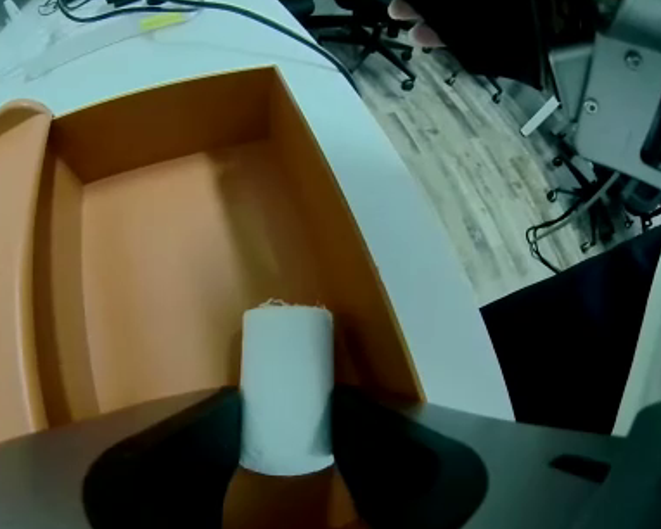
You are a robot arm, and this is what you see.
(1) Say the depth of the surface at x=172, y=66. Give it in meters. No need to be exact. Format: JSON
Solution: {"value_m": 0.18}
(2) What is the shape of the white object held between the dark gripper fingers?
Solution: A cylinder
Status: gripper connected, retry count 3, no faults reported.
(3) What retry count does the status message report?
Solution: The status message reports a retry count of 3.
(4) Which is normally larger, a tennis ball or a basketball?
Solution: A basketball
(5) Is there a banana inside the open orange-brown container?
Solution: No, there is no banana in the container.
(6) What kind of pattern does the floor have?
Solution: The floor has a wood-plank pattern with streaky grain.
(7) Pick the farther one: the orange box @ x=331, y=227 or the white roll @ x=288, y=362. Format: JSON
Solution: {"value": "orange box"}
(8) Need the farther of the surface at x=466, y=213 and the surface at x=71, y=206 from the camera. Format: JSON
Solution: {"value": "surface at x=466, y=213"}
